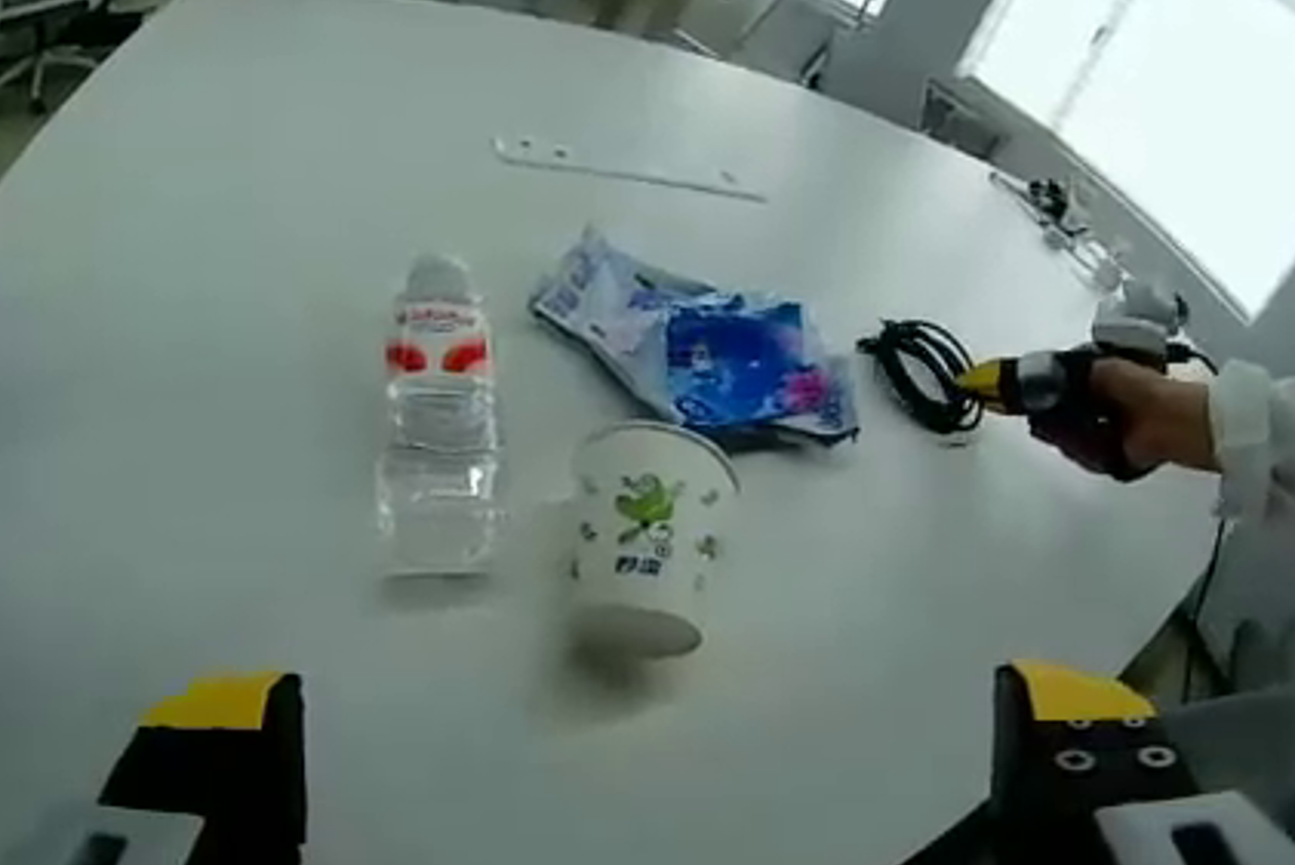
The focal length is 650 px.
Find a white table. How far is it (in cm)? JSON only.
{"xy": [204, 186], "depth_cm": 36.9}
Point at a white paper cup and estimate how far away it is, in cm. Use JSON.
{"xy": [647, 543], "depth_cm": 23.6}
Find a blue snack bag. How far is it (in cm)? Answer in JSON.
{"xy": [696, 343], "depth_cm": 36.9}
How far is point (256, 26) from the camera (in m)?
0.613
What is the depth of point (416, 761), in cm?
19.4
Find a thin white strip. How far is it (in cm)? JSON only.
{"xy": [632, 164], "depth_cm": 60.8}
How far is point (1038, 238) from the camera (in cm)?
118.8
